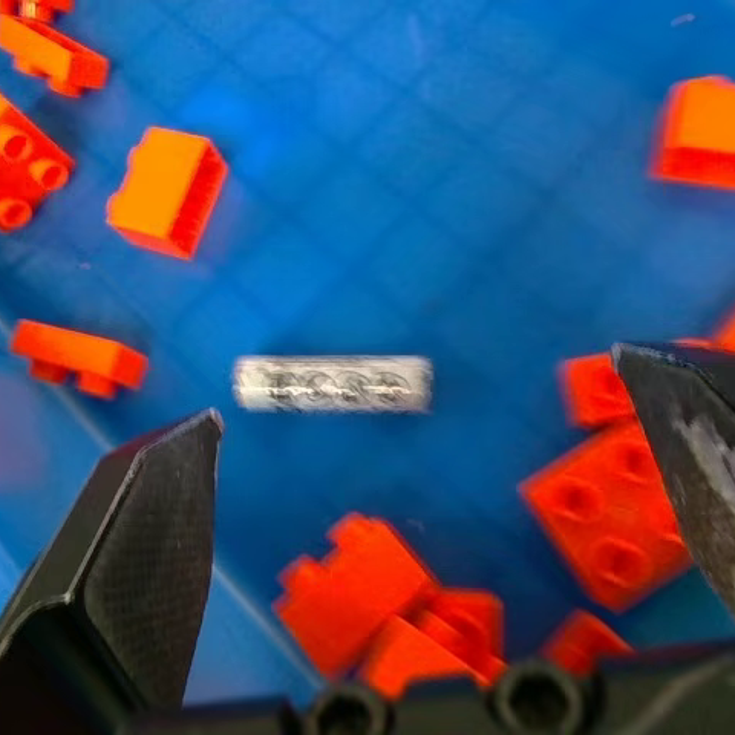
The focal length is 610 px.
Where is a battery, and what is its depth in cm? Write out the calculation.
Position in the image: (333, 386)
Edge pixels: (233, 384), (432, 384)
Size in pixels = 432 - 233 = 199 px
True size: about 4.8 cm
Distance from the camera = focal length * true size / size in pixels = 610 * 4.8 / 199 = 14.7 cm
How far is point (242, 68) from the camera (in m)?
0.183
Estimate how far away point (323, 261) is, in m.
0.164
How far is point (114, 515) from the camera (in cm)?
6.9
